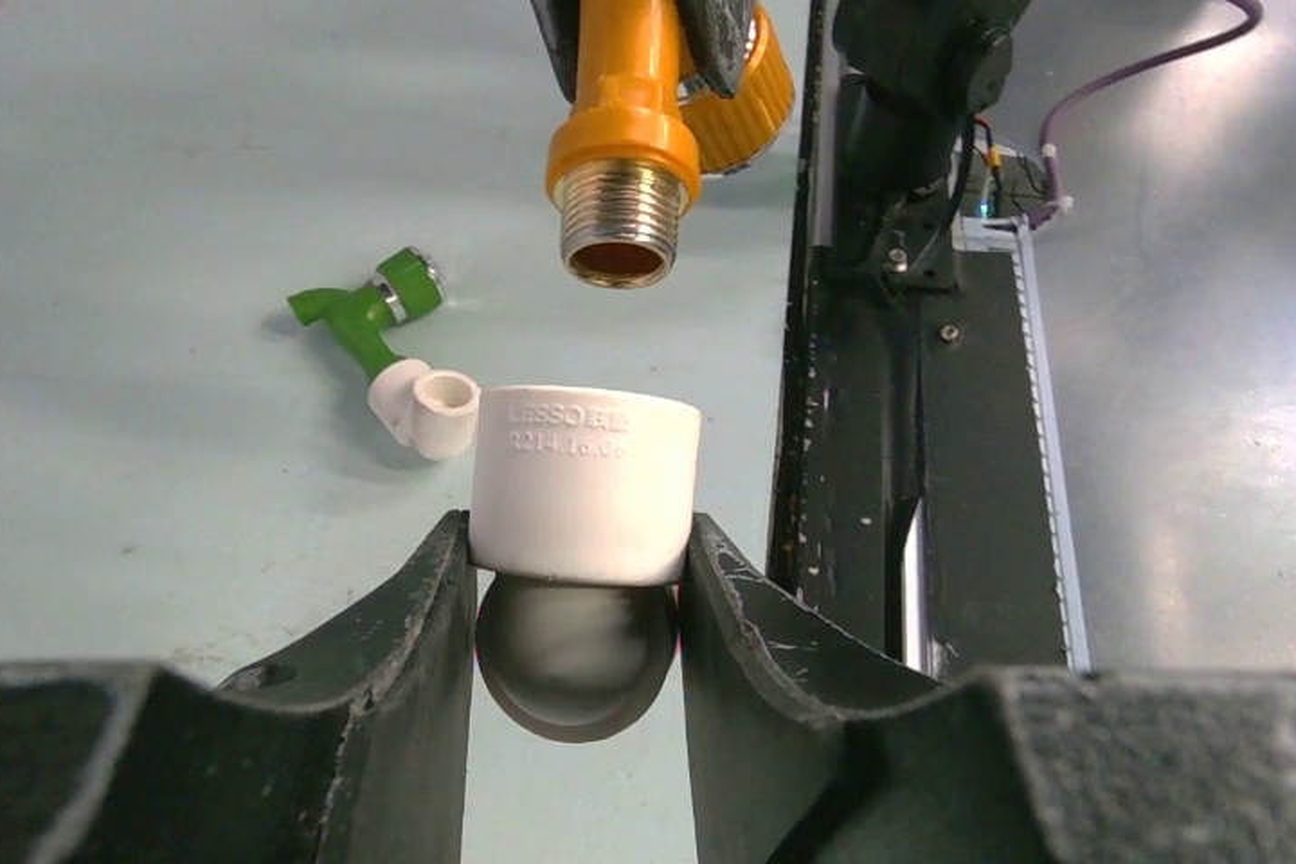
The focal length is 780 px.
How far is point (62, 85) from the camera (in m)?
0.62
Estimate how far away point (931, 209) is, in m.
0.47
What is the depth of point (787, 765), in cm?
6.1
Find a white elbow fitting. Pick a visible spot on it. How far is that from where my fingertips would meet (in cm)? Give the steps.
Where the fingertips would meet: at (584, 526), depth ≈ 14.9 cm
White elbow fitting: at (425, 404), depth ≈ 37.0 cm
Forward = object depth - fingertip depth = 37.0 - 14.9 = 22.1 cm
Right of the fingertips ≈ -8.0 cm
Down from the fingertips ≈ -3.2 cm
Straight-line distance = √(forward² + right² + down²) = √(22.1² + (-8.0)² + (-3.2)²) = 23.7 cm
